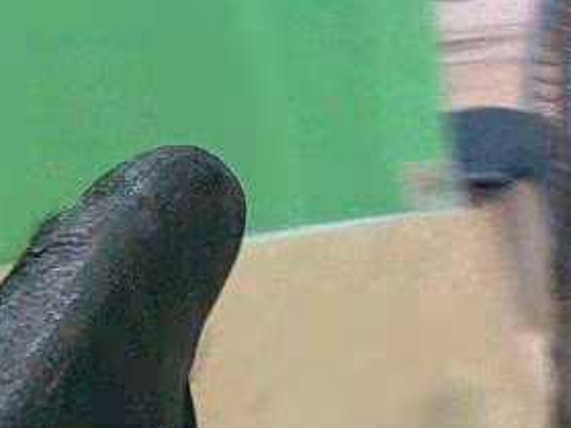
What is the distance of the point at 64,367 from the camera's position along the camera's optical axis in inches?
2.65

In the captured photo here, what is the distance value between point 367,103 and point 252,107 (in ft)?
0.167

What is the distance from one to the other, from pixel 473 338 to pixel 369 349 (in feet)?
0.133

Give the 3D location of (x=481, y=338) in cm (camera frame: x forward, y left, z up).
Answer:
(31.5, -7.5, -4.9)

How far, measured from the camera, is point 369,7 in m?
0.344

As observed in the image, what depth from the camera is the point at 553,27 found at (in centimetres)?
40.3

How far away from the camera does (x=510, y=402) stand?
28.6 cm

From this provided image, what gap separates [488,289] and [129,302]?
0.278 meters

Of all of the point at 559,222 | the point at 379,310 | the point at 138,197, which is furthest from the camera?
the point at 559,222

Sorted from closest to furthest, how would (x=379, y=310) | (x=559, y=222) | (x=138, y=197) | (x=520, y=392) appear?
1. (x=138, y=197)
2. (x=520, y=392)
3. (x=379, y=310)
4. (x=559, y=222)

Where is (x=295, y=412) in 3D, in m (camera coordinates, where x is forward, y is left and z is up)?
(0.307, -0.005, -0.071)

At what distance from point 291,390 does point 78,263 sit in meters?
0.251

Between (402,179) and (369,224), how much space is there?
2.7 centimetres

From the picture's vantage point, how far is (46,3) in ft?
1.164

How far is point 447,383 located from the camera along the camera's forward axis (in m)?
0.301

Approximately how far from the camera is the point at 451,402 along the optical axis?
293 millimetres

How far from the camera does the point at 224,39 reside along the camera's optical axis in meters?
0.357

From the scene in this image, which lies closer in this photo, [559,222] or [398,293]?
[398,293]

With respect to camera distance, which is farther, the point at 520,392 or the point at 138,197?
the point at 520,392

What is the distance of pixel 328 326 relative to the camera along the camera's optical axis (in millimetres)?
342

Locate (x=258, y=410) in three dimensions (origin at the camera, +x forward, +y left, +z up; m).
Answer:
(0.312, 0.008, -0.071)

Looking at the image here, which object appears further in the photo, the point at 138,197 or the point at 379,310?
the point at 379,310
